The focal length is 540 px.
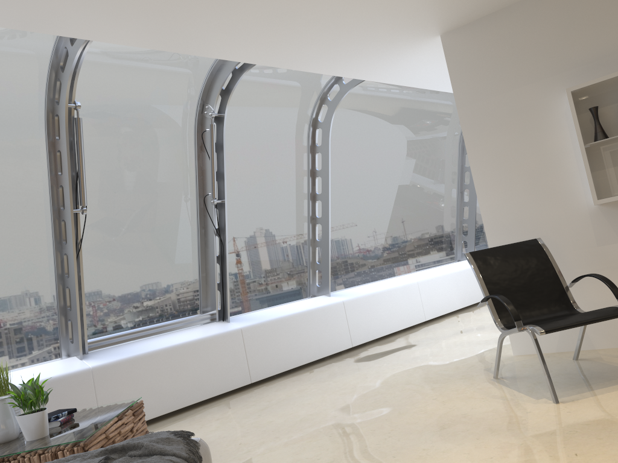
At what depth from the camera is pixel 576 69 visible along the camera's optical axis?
422cm

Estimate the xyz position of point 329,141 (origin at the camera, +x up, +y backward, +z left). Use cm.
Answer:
(108, -648, -25)

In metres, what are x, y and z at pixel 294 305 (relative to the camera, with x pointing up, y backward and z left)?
(-0.88, -6.32, 0.17)

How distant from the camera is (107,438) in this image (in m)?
3.06

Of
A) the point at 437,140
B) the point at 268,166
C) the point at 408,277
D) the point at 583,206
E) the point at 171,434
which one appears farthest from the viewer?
the point at 437,140

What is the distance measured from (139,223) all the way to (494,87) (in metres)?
3.50

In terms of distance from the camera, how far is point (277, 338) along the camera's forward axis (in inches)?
229

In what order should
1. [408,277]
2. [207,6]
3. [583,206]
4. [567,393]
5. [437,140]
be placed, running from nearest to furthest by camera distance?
1. [567,393]
2. [207,6]
3. [583,206]
4. [408,277]
5. [437,140]

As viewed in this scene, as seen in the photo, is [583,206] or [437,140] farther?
[437,140]

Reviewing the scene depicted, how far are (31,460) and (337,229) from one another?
16.0 feet

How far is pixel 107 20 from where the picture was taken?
3471 mm

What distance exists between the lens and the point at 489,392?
12.0ft

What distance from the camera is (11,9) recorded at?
3.14 m

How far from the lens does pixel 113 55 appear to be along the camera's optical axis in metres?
4.57

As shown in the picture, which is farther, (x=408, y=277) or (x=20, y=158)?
(x=408, y=277)

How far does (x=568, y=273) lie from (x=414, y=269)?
13.6ft

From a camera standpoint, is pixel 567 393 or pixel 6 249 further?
pixel 6 249

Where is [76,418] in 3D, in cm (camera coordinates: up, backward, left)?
(-120, -345, 150)

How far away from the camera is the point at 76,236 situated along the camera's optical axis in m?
4.65

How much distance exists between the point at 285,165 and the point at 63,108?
270 centimetres

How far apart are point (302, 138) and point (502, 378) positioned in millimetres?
3765

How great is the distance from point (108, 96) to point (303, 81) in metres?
2.19

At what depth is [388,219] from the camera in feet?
25.9
